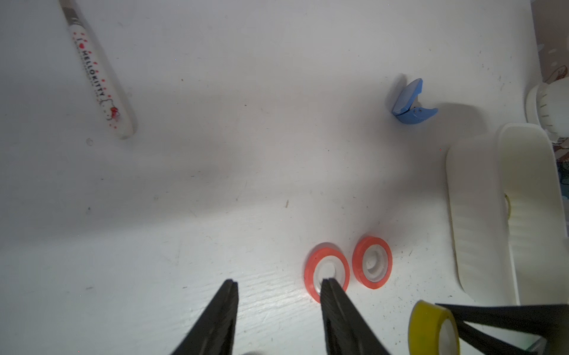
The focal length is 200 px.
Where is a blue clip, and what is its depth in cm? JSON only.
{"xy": [410, 115], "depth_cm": 26.0}
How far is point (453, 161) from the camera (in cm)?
28.8
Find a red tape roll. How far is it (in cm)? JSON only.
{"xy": [372, 275], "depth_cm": 23.2}
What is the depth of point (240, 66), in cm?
19.9
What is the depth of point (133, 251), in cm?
15.5
